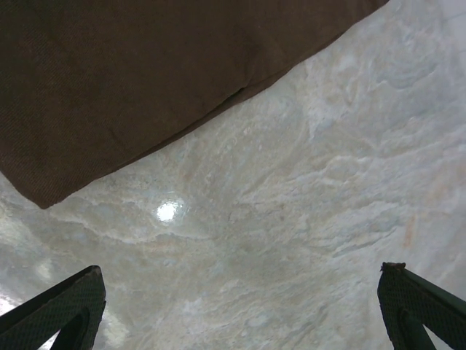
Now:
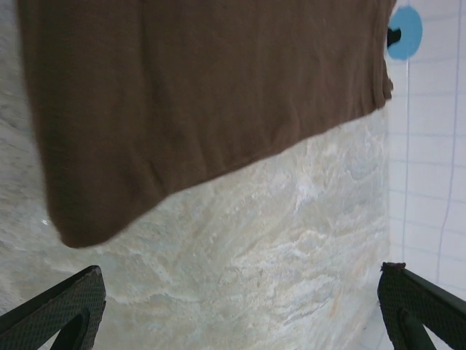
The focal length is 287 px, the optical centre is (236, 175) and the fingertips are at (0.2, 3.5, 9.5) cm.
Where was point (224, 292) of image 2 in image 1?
[239, 228]
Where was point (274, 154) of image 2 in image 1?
[262, 89]
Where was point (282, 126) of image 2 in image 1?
[255, 57]
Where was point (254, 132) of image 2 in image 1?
[223, 72]
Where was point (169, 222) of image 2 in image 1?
[154, 170]
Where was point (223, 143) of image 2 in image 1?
[190, 93]
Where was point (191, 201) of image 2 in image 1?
[172, 149]
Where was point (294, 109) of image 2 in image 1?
[267, 35]
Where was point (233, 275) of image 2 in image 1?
[245, 212]
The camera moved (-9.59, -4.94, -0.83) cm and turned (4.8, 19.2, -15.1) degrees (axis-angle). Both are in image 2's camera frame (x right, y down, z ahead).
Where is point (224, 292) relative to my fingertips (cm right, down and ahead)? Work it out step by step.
Match in image 1: (239, 228)
Lens distortion: small
Without the rotation = (239, 228) rotated by (-4.8, -19.2, 15.1) degrees = (121, 243)
Parallax in x = 121 - 224 = -103 px
Pixels from centre = 121 - 236 = -115 px
Depth = (focal length · move right - pixels from centre · move ahead) / parallax = (287 · (-9.59) - (-115) · (-0.83)) / (-103) = (-2752.33 - 95.45) / (-103) = -2847.78 / (-103) = 27.6 cm
Right of the camera = (x - centre x) · depth / focal length = (224 - 236) · 27.6 / 287 = -1.2 cm
Down from the camera = (y - centre y) · depth / focal length = (292 - 175) · 27.6 / 287 = 11.3 cm
From the fingertips = (right, down, depth) - fingertips = (-1.2, 11.3, 27.6) - (0.2, 3.5, 9.5) = (-1.4, 7.8, 18.1) cm
Between the fingers? no
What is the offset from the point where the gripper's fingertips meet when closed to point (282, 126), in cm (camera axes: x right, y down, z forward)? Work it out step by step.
Match in image 1: (255, 57)
Lens distortion: small
Without the rotation = (255, 57) rotated by (-4.8, -19.2, 15.1) degrees = (186, 79)
Parallax in x = 186 - 282 = -96 px
Pixels from centre = 186 - 236 = -50 px
Depth = (focal length · move right - pixels from centre · move ahead) / parallax = (287 · (-9.59) - (-50) · (-0.83)) / (-96) = (-2752.33 - 41.5) / (-96) = -2793.83 / (-96) = 29.1 cm
Right of the camera = (x - centre x) · depth / focal length = (282 - 236) · 29.1 / 287 = 4.7 cm
Down from the camera = (y - centre y) · depth / focal length = (126 - 175) · 29.1 / 287 = -5.0 cm
From the fingertips = (right, down, depth) - fingertips = (4.7, -5.0, 29.1) - (0.2, 3.5, 9.5) = (4.5, -8.5, 19.6) cm
Between the fingers? no
